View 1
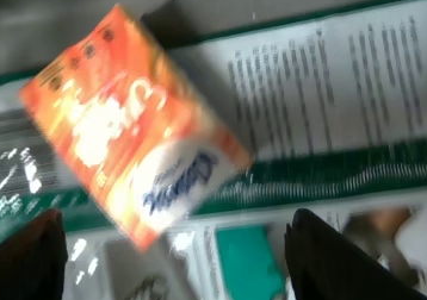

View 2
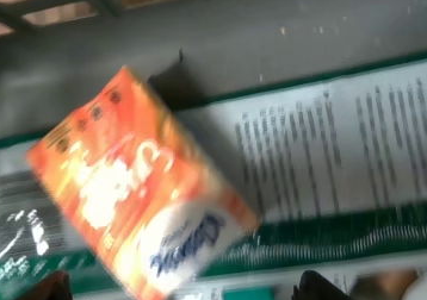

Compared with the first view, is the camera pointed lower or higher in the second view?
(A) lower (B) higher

B

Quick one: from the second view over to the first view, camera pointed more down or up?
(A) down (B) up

A

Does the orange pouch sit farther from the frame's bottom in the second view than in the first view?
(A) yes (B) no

B

